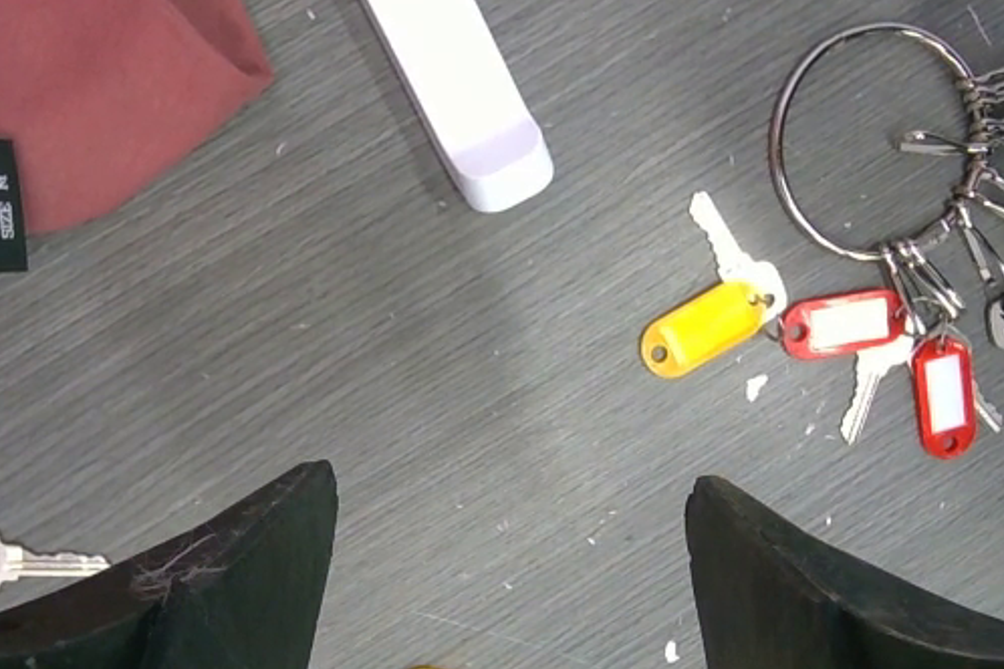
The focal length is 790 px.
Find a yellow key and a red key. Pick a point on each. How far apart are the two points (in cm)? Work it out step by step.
Yellow key: at (714, 321), depth ≈ 27.9 cm
Red key: at (839, 325), depth ≈ 28.9 cm
Gap across the image ≈ 4.9 cm
Depth gap = 28.9 - 27.9 = 1.0 cm
Straight-line distance = √(gap across the image² + depth gap²) = √(4.9² + 1.0²) = 5.0 cm
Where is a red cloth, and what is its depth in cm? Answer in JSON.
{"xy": [79, 33], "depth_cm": 21.4}
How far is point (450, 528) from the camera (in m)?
0.281
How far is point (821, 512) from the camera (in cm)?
30.5
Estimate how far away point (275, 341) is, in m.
0.260
